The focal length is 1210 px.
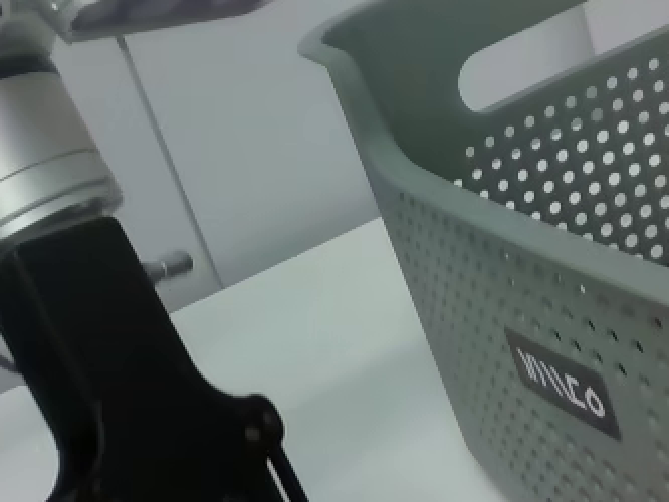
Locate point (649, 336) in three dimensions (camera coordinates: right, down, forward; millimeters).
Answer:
(76, 21, 300)

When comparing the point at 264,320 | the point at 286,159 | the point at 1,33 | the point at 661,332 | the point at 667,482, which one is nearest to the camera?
the point at 661,332

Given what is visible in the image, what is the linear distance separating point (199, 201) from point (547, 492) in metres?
0.461

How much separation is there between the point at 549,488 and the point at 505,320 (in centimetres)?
7.6

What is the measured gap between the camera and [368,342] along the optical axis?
26.69 inches

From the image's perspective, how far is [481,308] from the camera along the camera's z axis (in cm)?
40.2

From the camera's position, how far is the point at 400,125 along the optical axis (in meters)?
0.512

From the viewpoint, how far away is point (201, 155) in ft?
2.735

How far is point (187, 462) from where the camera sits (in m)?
0.371

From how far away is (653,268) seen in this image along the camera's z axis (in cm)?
28.7

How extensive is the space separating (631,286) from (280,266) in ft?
1.816

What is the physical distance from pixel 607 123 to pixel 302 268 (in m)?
0.303

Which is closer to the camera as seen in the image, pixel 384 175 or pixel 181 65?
pixel 384 175

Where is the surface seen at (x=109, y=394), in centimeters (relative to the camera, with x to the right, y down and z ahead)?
(-6.8, 4.4, 36.4)

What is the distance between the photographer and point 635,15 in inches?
33.70

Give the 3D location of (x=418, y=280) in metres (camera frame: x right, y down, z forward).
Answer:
(0.031, 0.011, 0.455)

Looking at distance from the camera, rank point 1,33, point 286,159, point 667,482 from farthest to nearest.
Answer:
1. point 286,159
2. point 1,33
3. point 667,482

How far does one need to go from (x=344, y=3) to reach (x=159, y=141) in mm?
156

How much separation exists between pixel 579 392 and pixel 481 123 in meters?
0.199

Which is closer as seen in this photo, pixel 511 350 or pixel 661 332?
pixel 661 332

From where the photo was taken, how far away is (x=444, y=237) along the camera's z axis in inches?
15.80

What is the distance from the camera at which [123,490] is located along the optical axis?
354mm
